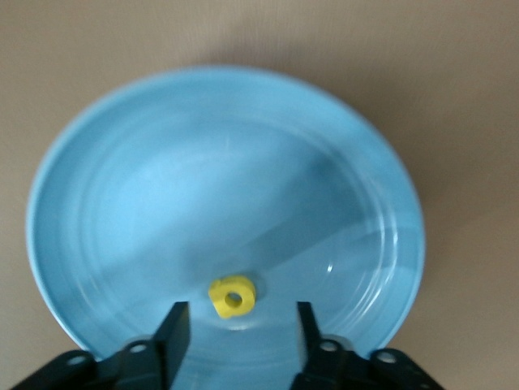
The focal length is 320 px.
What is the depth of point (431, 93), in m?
0.15
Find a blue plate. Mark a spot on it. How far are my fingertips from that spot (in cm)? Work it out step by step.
Where the fingertips would meet: pixel (242, 317), depth ≈ 16.4 cm
Blue plate: pixel (203, 178), depth ≈ 15.9 cm
Forward = object depth - fingertip depth = 15.9 - 16.4 = -0.5 cm
Right of the fingertips ≈ -1.9 cm
Down from the fingertips ≈ -7.2 cm
Total distance = √(forward² + right² + down²) = √((-0.5)² + (-1.9)² + (-7.2)²) = 7.5 cm
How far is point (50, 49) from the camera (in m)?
0.14
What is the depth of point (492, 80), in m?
0.15
